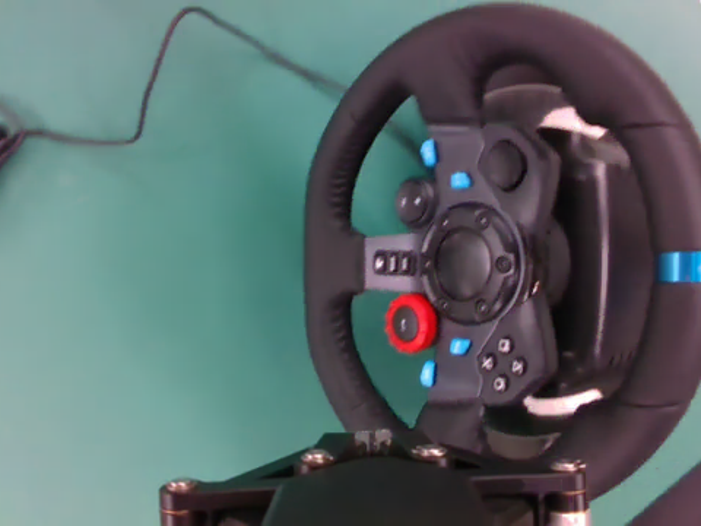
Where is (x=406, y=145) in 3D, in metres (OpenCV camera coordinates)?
(0.045, -0.095, 0.532)

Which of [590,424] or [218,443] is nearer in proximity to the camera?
[590,424]

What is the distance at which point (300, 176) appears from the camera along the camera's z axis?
536 mm

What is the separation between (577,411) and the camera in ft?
1.06

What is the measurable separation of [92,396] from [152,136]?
217mm

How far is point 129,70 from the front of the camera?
539mm

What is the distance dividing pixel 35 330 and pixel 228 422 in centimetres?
17.3

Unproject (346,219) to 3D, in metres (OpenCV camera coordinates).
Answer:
(-0.002, -0.029, 0.438)

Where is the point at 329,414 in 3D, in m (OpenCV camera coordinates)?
(-0.017, 0.125, 0.543)

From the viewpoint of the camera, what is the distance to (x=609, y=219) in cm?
37.5

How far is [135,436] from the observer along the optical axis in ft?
1.81

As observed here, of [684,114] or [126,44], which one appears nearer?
[684,114]

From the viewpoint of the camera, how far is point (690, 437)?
54.3 centimetres

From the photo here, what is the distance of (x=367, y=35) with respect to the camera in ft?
1.74

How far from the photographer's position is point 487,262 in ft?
1.17

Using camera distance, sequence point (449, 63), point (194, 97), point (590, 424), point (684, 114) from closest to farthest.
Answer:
point (684, 114) < point (590, 424) < point (449, 63) < point (194, 97)

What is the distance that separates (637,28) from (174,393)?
0.48 m

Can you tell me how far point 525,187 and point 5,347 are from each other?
0.44 m

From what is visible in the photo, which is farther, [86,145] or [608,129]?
[86,145]

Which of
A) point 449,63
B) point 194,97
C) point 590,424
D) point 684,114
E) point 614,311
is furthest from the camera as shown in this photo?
point 194,97

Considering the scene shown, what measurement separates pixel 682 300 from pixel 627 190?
134mm

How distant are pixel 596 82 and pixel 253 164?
311 millimetres

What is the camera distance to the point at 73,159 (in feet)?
1.78
